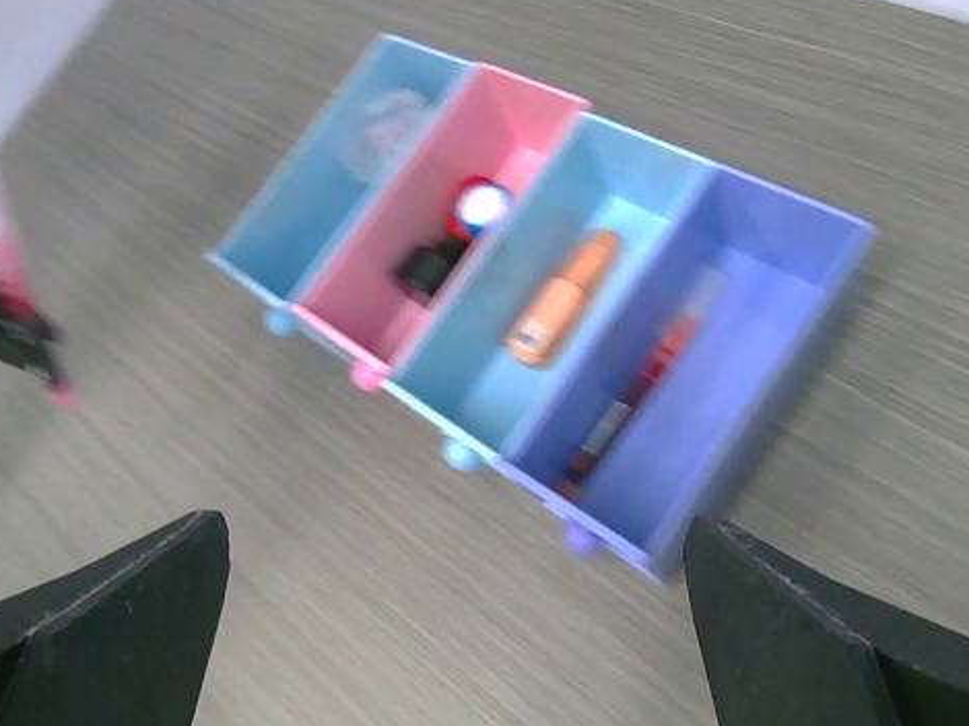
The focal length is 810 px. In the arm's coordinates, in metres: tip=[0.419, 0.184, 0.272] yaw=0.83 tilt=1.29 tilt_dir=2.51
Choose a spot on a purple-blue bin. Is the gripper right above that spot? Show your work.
Purple-blue bin: pixel (782, 252)
Spot straight below the gripper: (657, 675)
Offset right in the image ≈ 0.080 m
Offset up in the image ≈ 0.188 m
Image right, in the arm's axes = (cos(yaw), sin(yaw)) = (cos(0.83), sin(0.83)) = (0.675, 0.738)
Image up, in the arm's axes = (-sin(yaw), cos(yaw)) = (-0.738, 0.675)
Move = offset right * image right + offset up * image up = 0.080 * (0.675, 0.738) + 0.188 * (-0.738, 0.675) = (-0.085, 0.186) m
Target = tip + move = (0.419, 0.184) + (-0.085, 0.186) = (0.334, 0.370) m
Length of the move = sqrt((-0.085)^2 + 0.186^2) = 0.205 m
Lined up (within 0.02 m)? 0.205 >= 0.02, so no
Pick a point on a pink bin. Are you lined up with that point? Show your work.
Pink bin: pixel (508, 122)
Spot straight below the gripper: (657, 675)
Offset right in the image ≈ -0.052 m
Offset up in the image ≈ 0.303 m
Image right, in the arm's axes = (cos(yaw), sin(yaw)) = (cos(0.83), sin(0.83)) = (0.675, 0.738)
Image up, in the arm's axes = (-sin(yaw), cos(yaw)) = (-0.738, 0.675)
Move = offset right * image right + offset up * image up = -0.052 * (0.675, 0.738) + 0.303 * (-0.738, 0.675) = (-0.259, 0.166) m
Target = tip + move = (0.419, 0.184) + (-0.259, 0.166) = (0.160, 0.350) m
Length of the move = sqrt((-0.259)^2 + 0.166^2) = 0.308 m
Lined up (within 0.02 m)? 0.308 >= 0.02, so no
